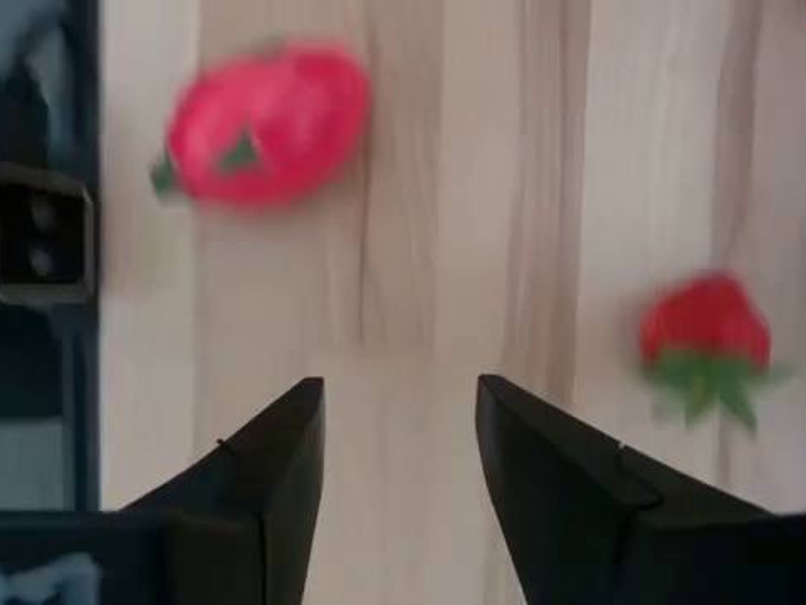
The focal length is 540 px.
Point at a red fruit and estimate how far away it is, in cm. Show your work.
Location: (271, 111)
Edge pixels: (178, 105), (358, 139)
Size in the image = √((358 − 178)² + (139 − 105)²) = 183 px
Physical size ≈ 5.5 cm
Depth = focal length × physical size / size in the image = 540 × 5.5 / 183 = 16.2 cm
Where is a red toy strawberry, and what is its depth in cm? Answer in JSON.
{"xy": [704, 330], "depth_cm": 14.3}
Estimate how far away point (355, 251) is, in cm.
19.5
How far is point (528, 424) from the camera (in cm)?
8.1
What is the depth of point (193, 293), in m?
0.213
